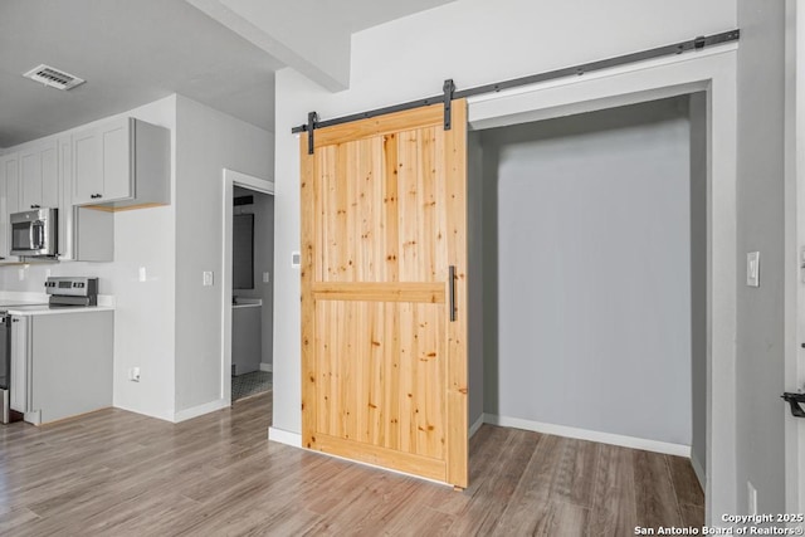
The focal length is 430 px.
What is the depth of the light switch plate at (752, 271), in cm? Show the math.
Endpoints: (753, 251), (752, 287)
Physical size ≈ 12.8 cm
Size in pixels = √((753 − 752)² + (287 − 251)²) = 36 px
Distance = focal length × physical size / size in pixels = 430 × 12.8 / 36 = 152.9 cm
